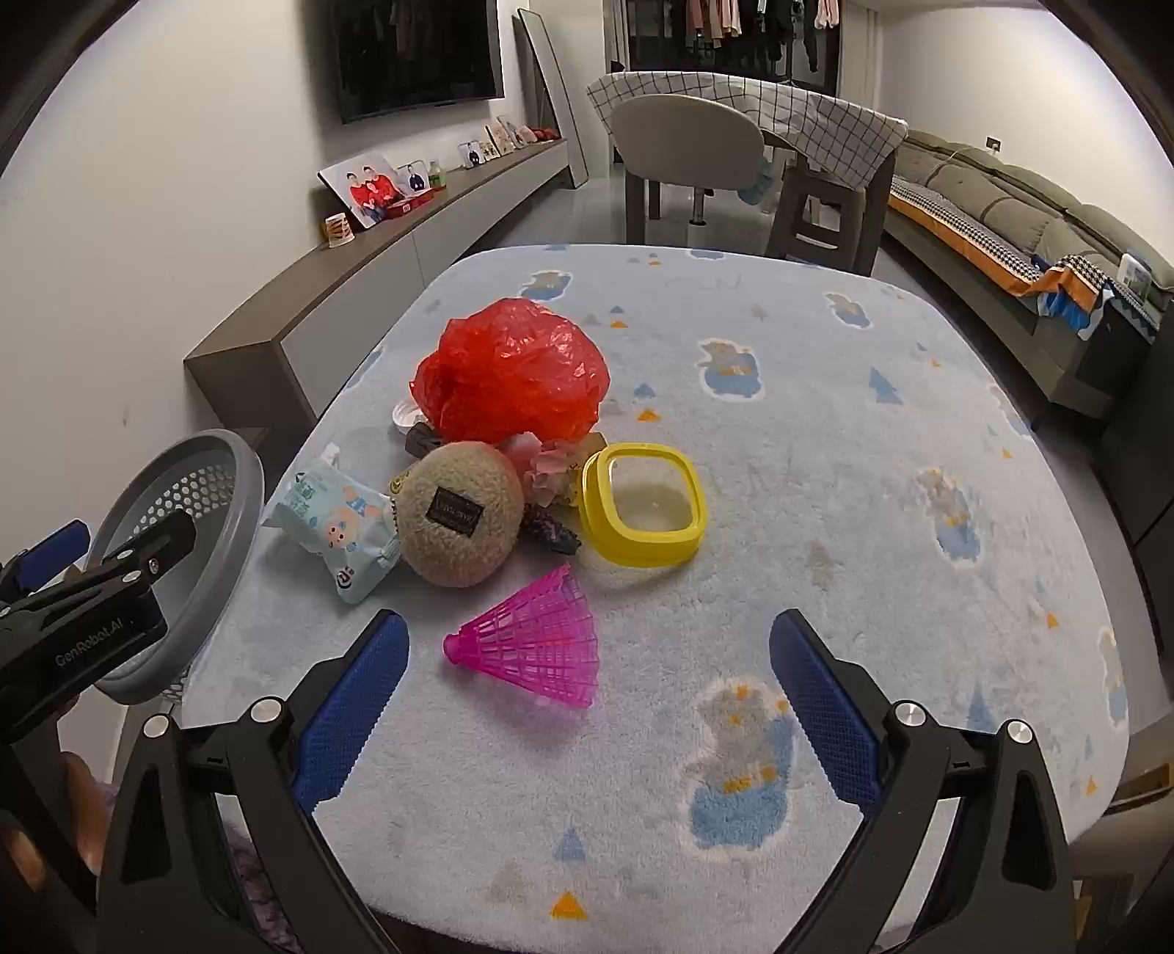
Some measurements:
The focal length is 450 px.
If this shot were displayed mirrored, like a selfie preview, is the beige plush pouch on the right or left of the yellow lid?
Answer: Right.
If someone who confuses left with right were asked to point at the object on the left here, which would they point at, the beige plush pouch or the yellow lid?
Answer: The yellow lid.
